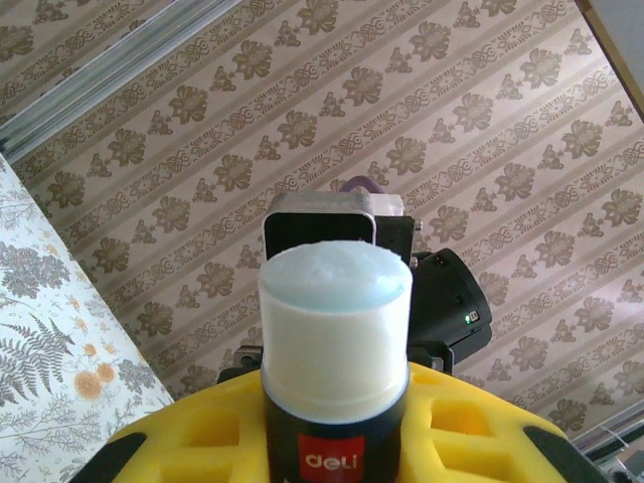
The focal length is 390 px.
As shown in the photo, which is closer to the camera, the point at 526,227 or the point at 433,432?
the point at 433,432

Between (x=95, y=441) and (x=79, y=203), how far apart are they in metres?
0.417

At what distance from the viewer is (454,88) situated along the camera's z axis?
67.3cm

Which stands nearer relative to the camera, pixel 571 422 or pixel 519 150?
pixel 519 150

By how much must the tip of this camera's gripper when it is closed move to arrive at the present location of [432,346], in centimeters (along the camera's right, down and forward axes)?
(4.8, 1.4, 8.7)

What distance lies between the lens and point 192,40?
0.672m

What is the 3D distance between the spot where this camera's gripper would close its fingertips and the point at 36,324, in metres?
0.564

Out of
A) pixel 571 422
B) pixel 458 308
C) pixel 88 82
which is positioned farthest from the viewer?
pixel 571 422

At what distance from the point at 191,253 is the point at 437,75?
20.94 inches

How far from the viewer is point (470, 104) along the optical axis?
0.675 metres

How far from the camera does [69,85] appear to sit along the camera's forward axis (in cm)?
65.3

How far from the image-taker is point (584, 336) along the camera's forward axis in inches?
28.00

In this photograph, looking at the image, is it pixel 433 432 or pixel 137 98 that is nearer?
pixel 433 432

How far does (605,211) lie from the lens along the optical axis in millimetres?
688

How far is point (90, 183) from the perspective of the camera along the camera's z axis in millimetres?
700

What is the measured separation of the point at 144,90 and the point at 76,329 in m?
0.413

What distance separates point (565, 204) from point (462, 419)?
74.2 cm

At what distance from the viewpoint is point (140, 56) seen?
662mm

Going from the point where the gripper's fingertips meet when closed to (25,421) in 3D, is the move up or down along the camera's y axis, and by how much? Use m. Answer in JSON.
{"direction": "down", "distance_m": 0.161}

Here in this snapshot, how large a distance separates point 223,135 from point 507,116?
1.626 feet

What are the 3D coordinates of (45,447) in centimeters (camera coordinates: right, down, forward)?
(-30.7, 22.5, 42.6)

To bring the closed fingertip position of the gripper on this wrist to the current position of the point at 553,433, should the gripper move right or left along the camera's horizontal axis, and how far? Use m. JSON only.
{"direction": "right", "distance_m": 0.034}

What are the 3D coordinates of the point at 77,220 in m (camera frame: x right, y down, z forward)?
(-0.450, -0.039, 0.707)

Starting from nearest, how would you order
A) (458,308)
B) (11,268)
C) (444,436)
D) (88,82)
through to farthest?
1. (444,436)
2. (458,308)
3. (11,268)
4. (88,82)

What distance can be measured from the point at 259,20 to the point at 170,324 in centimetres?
56.0

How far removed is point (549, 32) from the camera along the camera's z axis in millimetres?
660

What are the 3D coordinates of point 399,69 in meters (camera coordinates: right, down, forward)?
(0.128, -0.296, 0.672)
